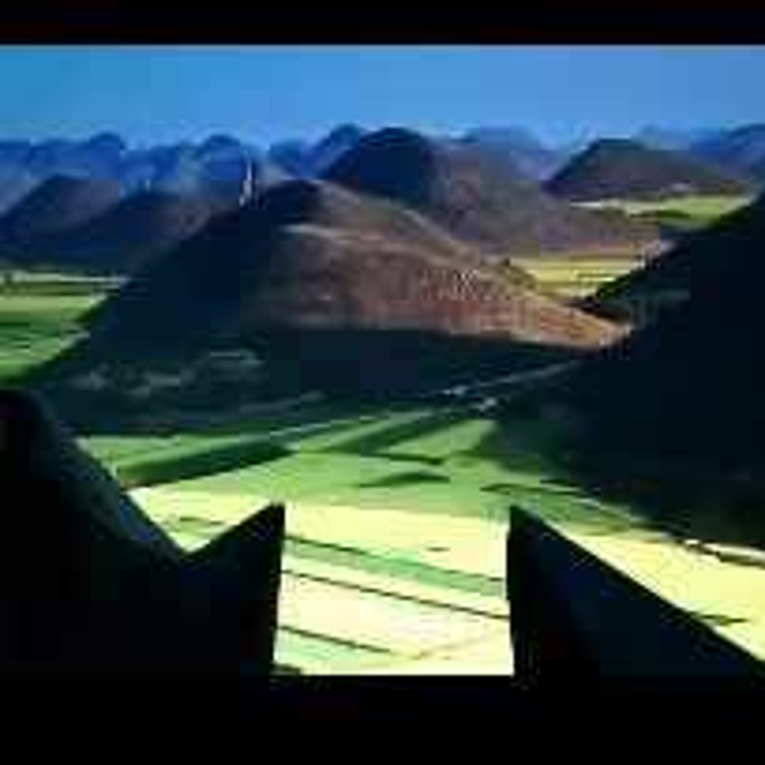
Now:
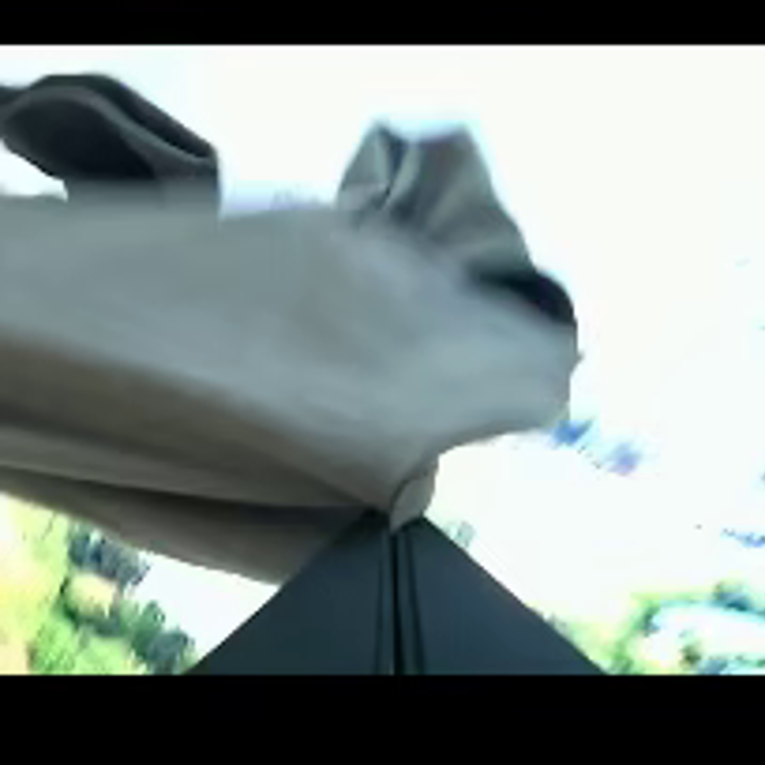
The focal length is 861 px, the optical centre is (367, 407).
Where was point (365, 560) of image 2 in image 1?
on the gripper
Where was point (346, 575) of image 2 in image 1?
on the gripper
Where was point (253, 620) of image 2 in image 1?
on the gripper
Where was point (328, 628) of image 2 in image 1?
on the gripper
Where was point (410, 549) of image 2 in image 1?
on the gripper
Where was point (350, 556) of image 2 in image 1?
on the gripper
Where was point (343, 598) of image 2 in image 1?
on the gripper
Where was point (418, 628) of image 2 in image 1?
on the gripper
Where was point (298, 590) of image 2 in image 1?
on the gripper
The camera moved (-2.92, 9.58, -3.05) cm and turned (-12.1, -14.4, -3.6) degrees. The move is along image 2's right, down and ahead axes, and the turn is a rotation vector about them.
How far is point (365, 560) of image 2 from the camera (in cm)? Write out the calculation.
Same point in image 1: it moves with the camera, so can't triangulate
Depth: about 13.6 cm
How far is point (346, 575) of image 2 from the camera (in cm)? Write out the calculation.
Same point in image 1: it moves with the camera, so can't triangulate
Depth: about 13.0 cm
